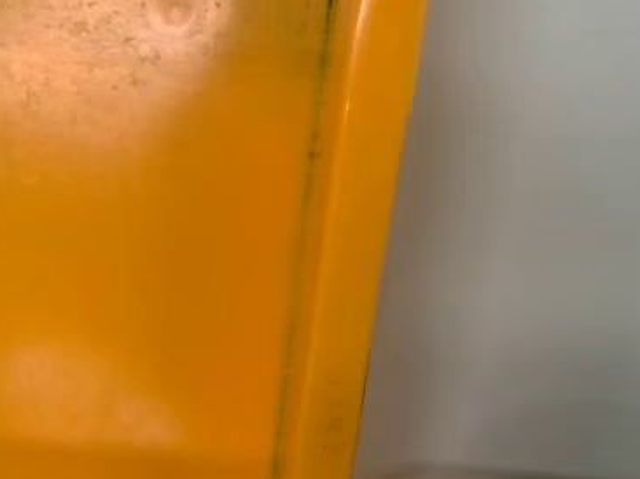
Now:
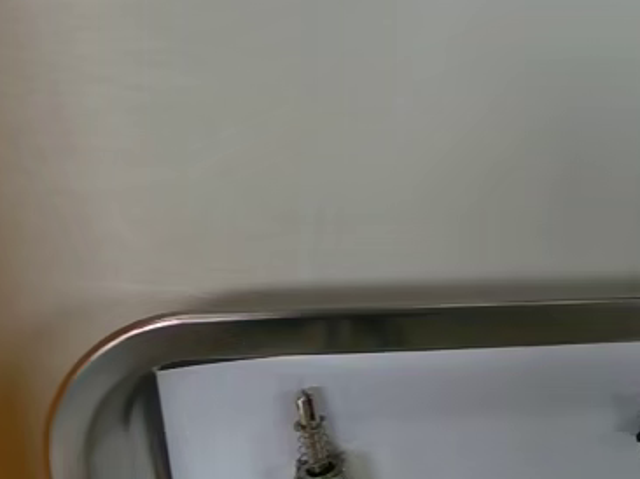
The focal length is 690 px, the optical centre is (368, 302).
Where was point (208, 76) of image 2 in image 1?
[552, 343]
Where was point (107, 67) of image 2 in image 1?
[493, 329]
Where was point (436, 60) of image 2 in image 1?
out of view
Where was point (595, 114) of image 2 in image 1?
out of view
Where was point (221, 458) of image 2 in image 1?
out of view
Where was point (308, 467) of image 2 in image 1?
out of view
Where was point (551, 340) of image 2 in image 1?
out of view
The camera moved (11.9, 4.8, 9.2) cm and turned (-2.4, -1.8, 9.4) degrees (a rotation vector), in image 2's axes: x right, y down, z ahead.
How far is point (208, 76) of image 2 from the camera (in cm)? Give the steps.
Same point in image 1: (552, 343)
Lens distortion: small
Without the rotation = (552, 343) rotated by (2.4, 1.8, -9.4) degrees = (577, 282)
Shift in x = 577 − 208 = 369 px
Pixels from centre = 577 − 368 = 209 px
Depth = (focal length × move right − pixels from centre × move ahead) ÷ shift = (690 × 11.9 − 209 × 9.2) ÷ 369 = (8211 − 1922.8) ÷ 369 = 6288.2 ÷ 369 = 17.0 cm
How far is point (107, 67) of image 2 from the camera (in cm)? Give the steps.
Same point in image 1: (493, 329)
Lens distortion: small
Without the rotation = (493, 329) rotated by (2.4, 1.8, -9.4) degrees = (516, 278)
Shift in x = 516 − 107 = 409 px
Pixels from centre = 516 − 368 = 148 px
Depth = (focal length × move right − pixels from centre × move ahead) ÷ shift = (690 × 11.9 − 148 × 9.2) ÷ 409 = (8211 − 1361.6) ÷ 409 = 6849.4 ÷ 409 = 16.7 cm
